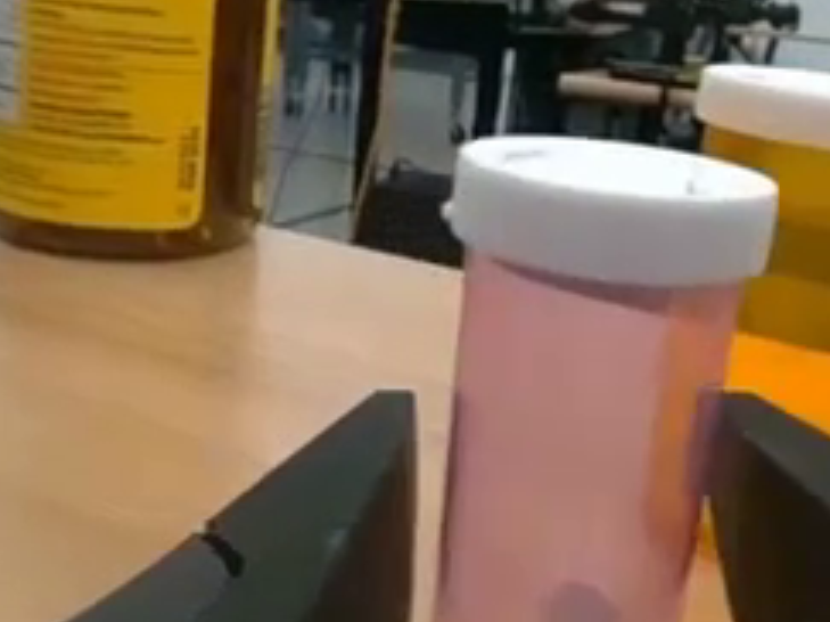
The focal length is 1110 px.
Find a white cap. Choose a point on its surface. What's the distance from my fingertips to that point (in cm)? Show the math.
Where the fingertips would meet: pixel (585, 431), depth ≈ 10.9 cm
White cap: pixel (602, 213), depth ≈ 8.2 cm
Ahead = object depth - fingertip depth = 8.2 - 10.9 = -2.7 cm
Right of the fingertips ≈ -0.1 cm
Down from the fingertips ≈ -2.1 cm
Total distance = sqrt(ahead^2 + right^2 + down^2) = sqrt((-2.7)^2 + (-0.1)^2 + (-2.1)^2) = 3.4 cm
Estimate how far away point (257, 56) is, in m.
0.272
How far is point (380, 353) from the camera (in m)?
0.219
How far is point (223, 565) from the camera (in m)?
0.069
